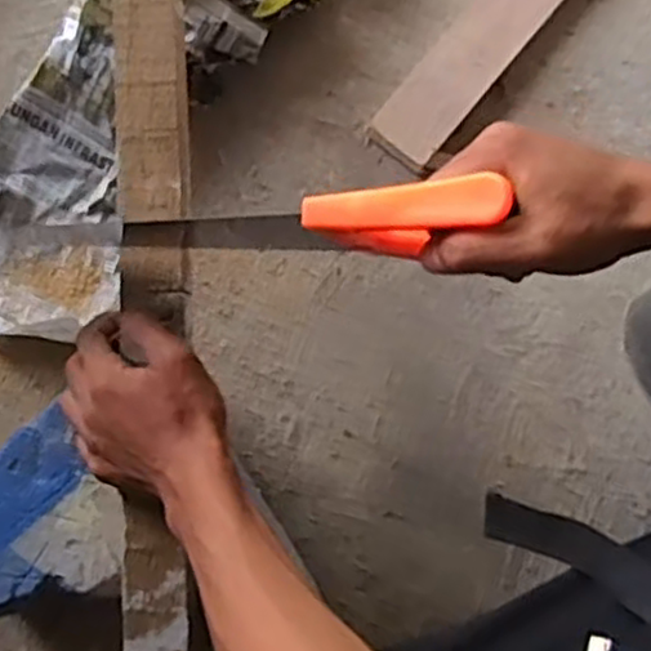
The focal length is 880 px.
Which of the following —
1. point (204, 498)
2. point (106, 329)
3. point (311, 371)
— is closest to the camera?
point (204, 498)

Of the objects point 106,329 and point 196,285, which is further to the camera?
point 196,285

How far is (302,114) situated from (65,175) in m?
0.20

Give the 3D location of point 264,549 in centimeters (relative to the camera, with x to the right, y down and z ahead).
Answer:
(-3.0, 10.9, 43.0)

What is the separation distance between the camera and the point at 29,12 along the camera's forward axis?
2.336ft

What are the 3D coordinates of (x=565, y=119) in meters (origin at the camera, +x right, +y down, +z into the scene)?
(0.198, -0.173, 0.753)

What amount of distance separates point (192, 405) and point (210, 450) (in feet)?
0.10

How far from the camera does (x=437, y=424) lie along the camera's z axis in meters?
0.69

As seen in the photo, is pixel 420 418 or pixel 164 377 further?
pixel 420 418

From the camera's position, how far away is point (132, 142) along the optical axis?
0.55m

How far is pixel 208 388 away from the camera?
50.3cm

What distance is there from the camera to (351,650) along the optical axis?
1.274 feet

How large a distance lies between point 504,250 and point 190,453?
20.7cm

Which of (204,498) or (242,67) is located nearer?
(204,498)

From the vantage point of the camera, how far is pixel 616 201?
1.341 feet

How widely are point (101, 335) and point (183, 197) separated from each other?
102 mm

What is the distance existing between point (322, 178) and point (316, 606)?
1.299 feet

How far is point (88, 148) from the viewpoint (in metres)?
0.68

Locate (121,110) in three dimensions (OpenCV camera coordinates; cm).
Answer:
(-13.1, -13.8, 54.5)

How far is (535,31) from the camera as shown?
74.8cm

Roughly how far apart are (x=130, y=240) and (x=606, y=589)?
0.33 metres

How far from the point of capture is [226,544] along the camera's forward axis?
431 millimetres

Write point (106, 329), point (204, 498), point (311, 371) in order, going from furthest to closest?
point (311, 371) > point (106, 329) > point (204, 498)
